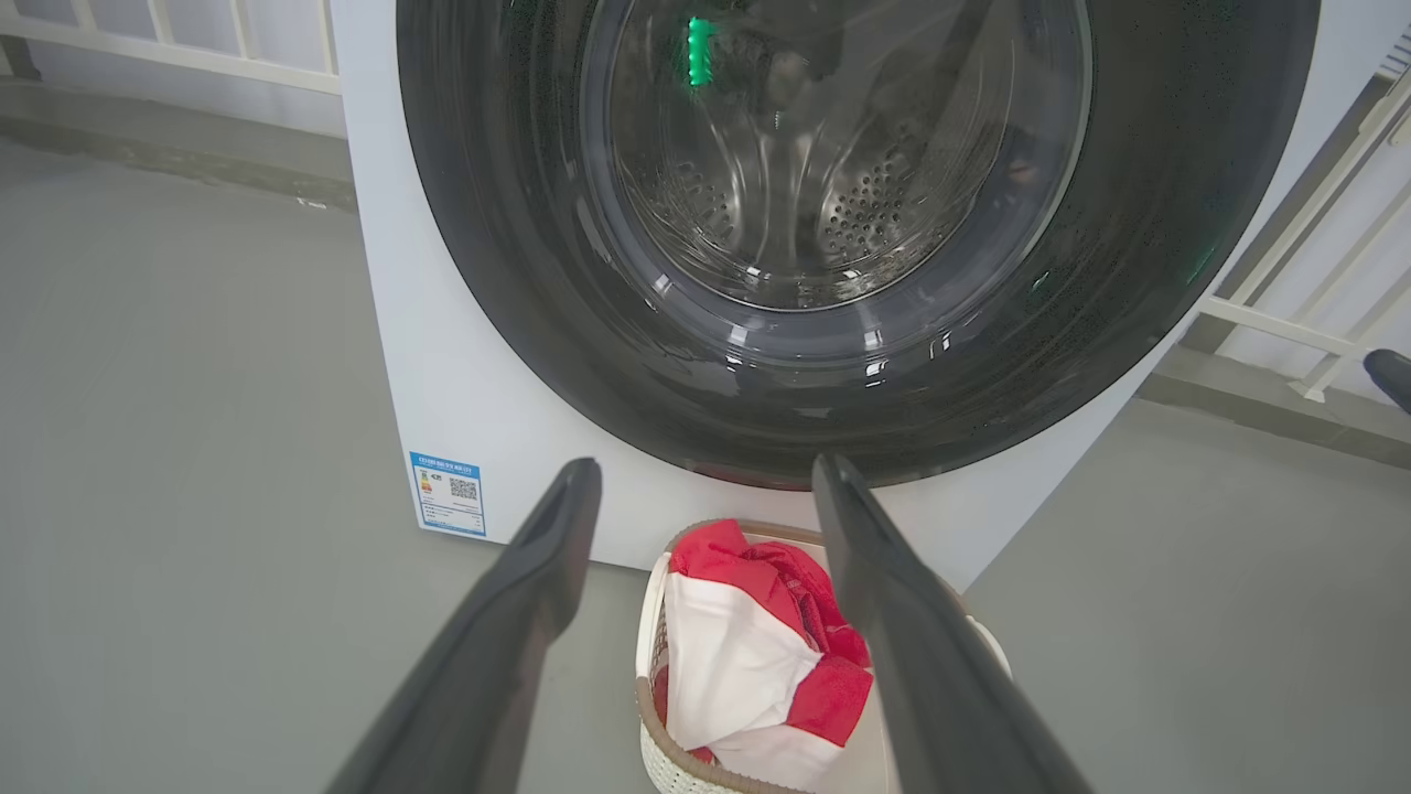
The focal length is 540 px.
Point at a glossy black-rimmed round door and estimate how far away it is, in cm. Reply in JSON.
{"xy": [772, 381], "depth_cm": 42.3}
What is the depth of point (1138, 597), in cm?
79.2
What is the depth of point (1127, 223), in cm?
32.2
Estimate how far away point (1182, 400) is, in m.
1.310
